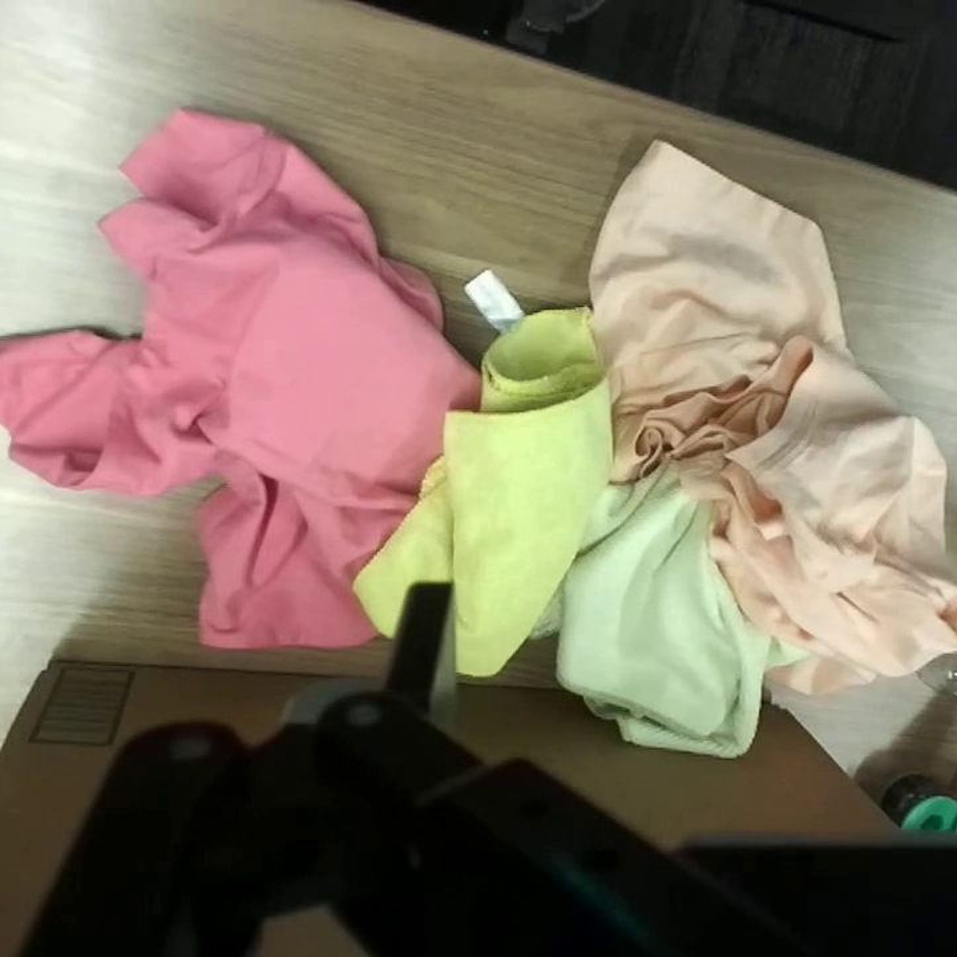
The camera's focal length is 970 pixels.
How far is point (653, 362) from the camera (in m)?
0.555
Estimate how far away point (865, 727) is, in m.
0.693
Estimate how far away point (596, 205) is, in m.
0.538
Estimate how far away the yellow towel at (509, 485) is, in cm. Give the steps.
Real size: about 8.7 cm
Edges: (443, 448), (585, 528)
Apparent size = sqrt((585 - 443)^2 + (528 - 448)^2) = 163 px
Depth = focal length * real size / apparent size = 970 * 8.7 / 163 = 51.8 cm
